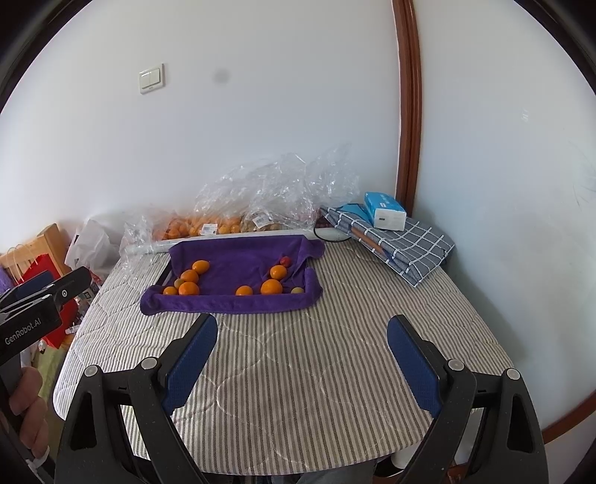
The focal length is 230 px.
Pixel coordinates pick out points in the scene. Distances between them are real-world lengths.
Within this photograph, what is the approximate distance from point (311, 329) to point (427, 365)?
31.6cm

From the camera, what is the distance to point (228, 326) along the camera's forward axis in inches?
15.02

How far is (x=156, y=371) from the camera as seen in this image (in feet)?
0.220

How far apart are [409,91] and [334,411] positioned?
0.840 metres

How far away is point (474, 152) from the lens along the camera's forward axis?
1.328 ft

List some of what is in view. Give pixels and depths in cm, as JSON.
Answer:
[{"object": "box", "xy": [384, 210], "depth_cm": 55.4}, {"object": "folded cloth", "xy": [410, 242], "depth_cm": 54.6}, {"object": "purple tray", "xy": [231, 303], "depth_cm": 39.4}]

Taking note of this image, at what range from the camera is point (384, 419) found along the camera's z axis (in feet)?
0.774

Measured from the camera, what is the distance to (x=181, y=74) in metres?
0.450

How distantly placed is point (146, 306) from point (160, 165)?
45.8 centimetres

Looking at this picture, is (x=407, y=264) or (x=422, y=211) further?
(x=422, y=211)

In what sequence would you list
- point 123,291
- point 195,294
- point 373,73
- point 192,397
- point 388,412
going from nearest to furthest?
1. point 388,412
2. point 192,397
3. point 195,294
4. point 123,291
5. point 373,73

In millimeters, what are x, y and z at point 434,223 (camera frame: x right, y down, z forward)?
(414, -95, 630)

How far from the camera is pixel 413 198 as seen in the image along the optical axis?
0.729m

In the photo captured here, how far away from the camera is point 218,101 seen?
0.527m

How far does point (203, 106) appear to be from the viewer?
0.525 m

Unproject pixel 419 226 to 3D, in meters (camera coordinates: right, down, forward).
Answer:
(0.336, -0.077, 0.596)

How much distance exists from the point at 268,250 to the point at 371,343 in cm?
32.7

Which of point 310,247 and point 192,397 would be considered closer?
point 192,397
